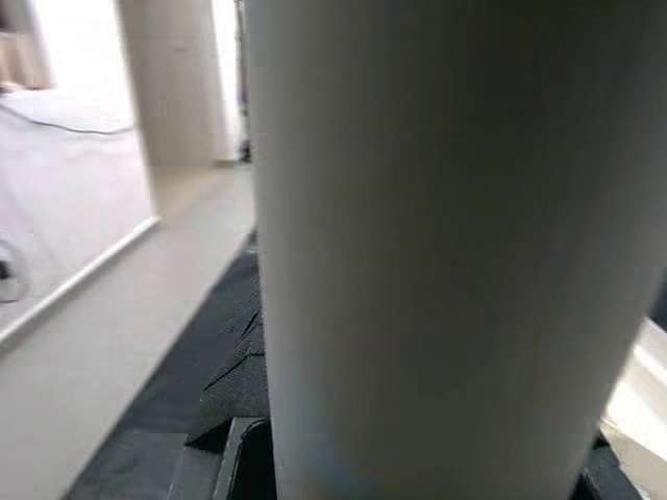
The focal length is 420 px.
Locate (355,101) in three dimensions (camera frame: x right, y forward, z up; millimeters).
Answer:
(2, 42, 14)

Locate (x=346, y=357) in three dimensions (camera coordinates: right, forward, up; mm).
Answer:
(2, 55, -15)

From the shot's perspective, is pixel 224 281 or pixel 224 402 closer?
pixel 224 402

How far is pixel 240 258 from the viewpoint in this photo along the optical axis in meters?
0.577

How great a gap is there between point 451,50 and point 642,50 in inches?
0.69

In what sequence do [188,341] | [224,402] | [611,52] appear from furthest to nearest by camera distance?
[188,341], [224,402], [611,52]

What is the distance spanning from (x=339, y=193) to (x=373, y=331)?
18 mm

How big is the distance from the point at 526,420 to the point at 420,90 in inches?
1.72

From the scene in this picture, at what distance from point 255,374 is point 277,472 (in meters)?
0.015

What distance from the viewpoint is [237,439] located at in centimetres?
6.2

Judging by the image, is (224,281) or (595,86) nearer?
(595,86)

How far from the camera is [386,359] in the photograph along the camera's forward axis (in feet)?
0.173

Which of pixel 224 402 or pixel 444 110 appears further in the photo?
pixel 224 402

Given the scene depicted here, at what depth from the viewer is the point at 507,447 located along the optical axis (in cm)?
5.6

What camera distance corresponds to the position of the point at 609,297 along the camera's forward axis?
0.159 feet

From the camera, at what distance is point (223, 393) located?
6.8 centimetres

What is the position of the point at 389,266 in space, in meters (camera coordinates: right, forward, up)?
(0.006, 0.048, -0.002)

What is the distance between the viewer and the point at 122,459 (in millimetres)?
312

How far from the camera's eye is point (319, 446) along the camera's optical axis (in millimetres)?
61

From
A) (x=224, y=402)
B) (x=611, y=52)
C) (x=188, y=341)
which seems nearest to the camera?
(x=611, y=52)

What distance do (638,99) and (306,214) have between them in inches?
1.39

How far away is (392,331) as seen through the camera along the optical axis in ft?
0.166
